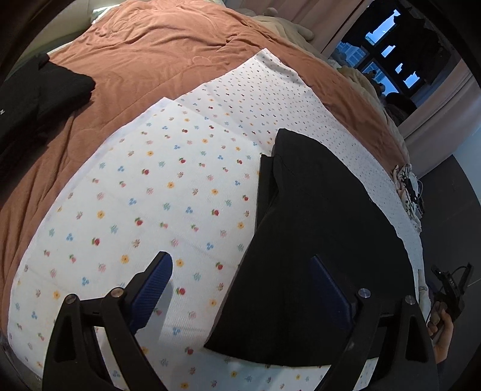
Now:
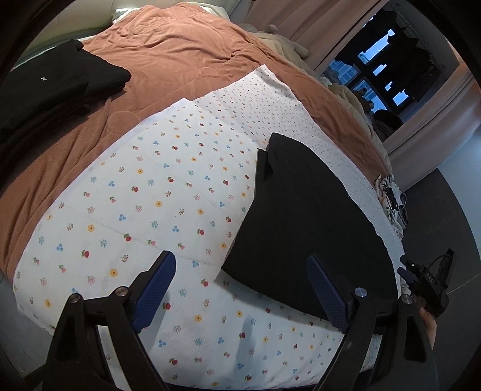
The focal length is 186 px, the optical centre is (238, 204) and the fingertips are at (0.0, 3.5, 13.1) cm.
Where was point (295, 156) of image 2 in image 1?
[306, 154]
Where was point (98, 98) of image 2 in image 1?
[57, 119]
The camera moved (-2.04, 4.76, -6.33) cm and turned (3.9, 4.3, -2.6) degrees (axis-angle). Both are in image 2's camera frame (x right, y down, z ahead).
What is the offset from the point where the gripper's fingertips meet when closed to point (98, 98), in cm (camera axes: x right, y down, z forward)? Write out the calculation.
Same point in image 1: (57, 119)
Lens distortion: too large to triangulate
Estimated depth ≈ 17.0 cm
Right of the camera ≈ -19.5 cm
Down from the camera ≈ -14.6 cm
Offset = (right, down, depth) − fingertips = (-19.5, -14.6, 17.0) − (0.0, 3.5, 13.1) = (-19.5, -18.1, 3.9) cm
Would closing now pinch that exact spot? no
